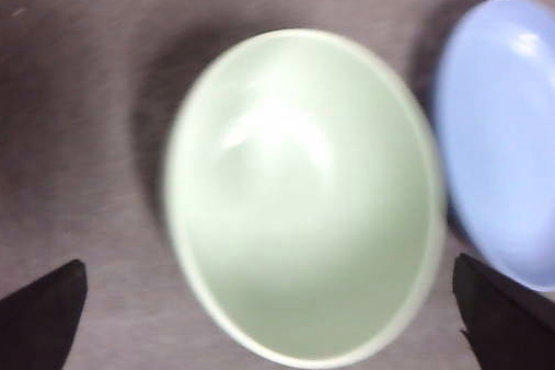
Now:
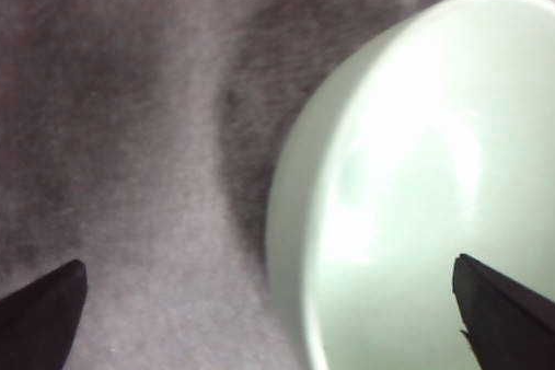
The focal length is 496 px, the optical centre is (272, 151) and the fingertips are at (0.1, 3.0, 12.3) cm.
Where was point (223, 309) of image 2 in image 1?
[145, 267]
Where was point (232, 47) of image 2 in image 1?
[138, 83]
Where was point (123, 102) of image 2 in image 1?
[61, 119]
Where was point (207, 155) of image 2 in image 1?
[124, 155]
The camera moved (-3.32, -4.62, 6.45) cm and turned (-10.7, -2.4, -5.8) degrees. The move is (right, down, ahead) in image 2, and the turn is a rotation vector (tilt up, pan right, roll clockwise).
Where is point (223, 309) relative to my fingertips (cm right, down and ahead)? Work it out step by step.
Same point in image 1: (145, 267)
Lens distortion: small
Without the rotation = (145, 267) rotated by (10.7, 2.4, 5.8) degrees = (164, 160)
Parallax in y = 160 − 309 = -149 px
Pixels from centre = 160 − 151 = 9 px
Depth = (focal length × move down − pixels from centre × move ahead) / parallax = (496 × (-4.62) − 9 × 6.45) / (-149) = (-2291.52 − 58.05) / (-149) = -2349.57 / (-149) = 15.8 cm
Right of the camera = (x − centre x) × depth / focal length = (223 − 272) × 15.8 / 496 = -1.6 cm
Down from the camera = (y − centre y) × depth / focal length = (309 − 151) × 15.8 / 496 = 5.0 cm
Offset = (right, down, depth) − fingertips = (-1.6, 5.0, 15.8) − (0.1, 3.0, 12.3) = (-1.7, 2.0, 3.5) cm
Would closing now pinch that exact spot? no
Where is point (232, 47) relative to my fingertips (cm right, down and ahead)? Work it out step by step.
Same point in image 1: (138, 83)
Lens distortion: small
Without the rotation = (138, 83) rotated by (10.7, 2.4, 5.8) degrees = (167, -27)
Parallax in y = -27 − 47 = -74 px
Pixels from centre = -27 − 151 = -178 px
Depth = (focal length × move down − pixels from centre × move ahead) / parallax = (496 × (-4.62) − (-178) × 6.45) / (-74) = (-2291.52 − (-1148.1)) / (-74) = -1143.42 / (-74) = 15.5 cm
Right of the camera = (x − centre x) × depth / focal length = (232 − 272) × 15.5 / 496 = -1.2 cm
Down from the camera = (y − centre y) × depth / focal length = (47 − 151) × 15.5 / 496 = -3.2 cm
Offset = (right, down, depth) − fingertips = (-1.2, -3.2, 15.5) − (0.1, 3.0, 12.3) = (-1.3, -6.2, 3.2) cm
Would closing now pinch that exact spot? no
